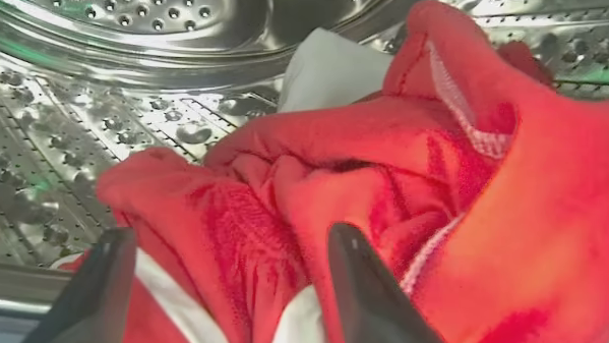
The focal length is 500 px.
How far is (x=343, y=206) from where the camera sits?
0.435 ft

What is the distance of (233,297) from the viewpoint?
0.464 feet

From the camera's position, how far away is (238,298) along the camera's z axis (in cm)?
14.1

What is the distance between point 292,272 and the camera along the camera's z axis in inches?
5.33

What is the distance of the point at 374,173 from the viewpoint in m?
0.133

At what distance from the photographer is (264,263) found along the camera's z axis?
0.139m

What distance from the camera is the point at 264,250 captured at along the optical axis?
0.140 metres

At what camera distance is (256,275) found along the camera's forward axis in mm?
139

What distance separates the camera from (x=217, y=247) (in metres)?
0.144
